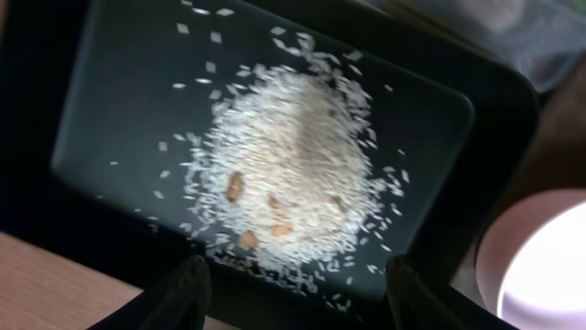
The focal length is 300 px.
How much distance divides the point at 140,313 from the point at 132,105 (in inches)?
6.61

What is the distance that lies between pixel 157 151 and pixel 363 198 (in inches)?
5.51

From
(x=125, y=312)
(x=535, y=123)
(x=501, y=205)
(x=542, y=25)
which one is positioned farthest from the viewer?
(x=501, y=205)

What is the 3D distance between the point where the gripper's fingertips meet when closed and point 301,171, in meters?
0.098

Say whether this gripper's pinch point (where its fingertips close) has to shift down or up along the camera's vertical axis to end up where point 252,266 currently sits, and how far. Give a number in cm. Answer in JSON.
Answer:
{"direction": "down", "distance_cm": 3.7}

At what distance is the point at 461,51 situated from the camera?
0.469 ft

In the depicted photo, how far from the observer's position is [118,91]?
7.62 inches

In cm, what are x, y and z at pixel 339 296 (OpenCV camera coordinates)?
(3.1, 9.3, 21.1)

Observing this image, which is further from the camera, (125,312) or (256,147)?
(256,147)

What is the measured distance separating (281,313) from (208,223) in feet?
0.254

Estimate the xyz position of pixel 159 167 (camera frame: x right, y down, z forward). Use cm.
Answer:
(-9.2, 0.1, 20.1)

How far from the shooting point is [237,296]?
193 millimetres

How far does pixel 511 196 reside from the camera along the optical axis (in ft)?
0.628

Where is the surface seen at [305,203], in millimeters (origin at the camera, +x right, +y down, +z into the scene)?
(7, 24, 191)

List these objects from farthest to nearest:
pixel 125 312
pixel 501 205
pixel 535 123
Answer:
pixel 501 205
pixel 535 123
pixel 125 312

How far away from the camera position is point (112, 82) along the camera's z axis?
0.193 meters

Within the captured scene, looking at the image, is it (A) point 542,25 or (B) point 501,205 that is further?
(B) point 501,205

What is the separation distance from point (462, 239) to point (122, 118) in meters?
0.224

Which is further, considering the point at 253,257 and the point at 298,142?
the point at 253,257

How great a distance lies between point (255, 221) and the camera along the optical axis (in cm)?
20.0

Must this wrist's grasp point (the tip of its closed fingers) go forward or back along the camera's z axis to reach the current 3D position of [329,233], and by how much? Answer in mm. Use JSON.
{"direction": "forward", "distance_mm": 100}

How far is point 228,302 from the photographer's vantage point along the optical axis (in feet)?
0.608

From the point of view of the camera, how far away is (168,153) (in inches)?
7.82

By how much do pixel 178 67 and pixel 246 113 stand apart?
52mm

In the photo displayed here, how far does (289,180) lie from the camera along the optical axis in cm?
19.0

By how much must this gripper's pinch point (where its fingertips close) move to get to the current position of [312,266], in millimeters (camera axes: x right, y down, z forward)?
(13, 36, 112)

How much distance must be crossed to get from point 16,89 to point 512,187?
1.002 feet
